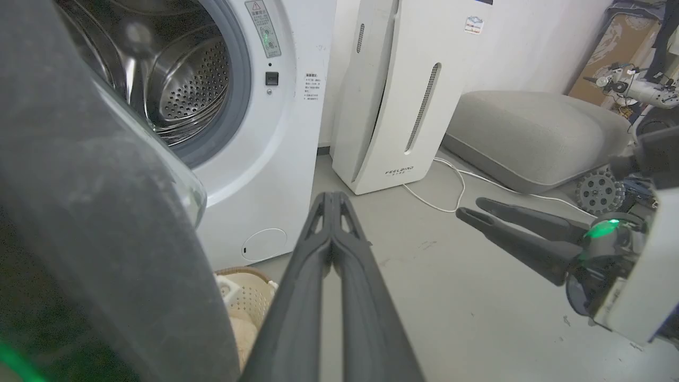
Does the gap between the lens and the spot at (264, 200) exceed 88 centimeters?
No.
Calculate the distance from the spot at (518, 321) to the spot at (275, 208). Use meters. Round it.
That's roughly 0.71 meters.
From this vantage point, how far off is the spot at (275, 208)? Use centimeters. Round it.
The camera is 59 centimeters from the spot at (275, 208).
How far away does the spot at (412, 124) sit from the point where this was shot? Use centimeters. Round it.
Roughly 89 centimeters from the viewpoint.
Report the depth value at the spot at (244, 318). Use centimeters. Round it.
Looks like 49 centimeters.
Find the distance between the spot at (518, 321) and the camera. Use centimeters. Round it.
67 centimeters, roughly.
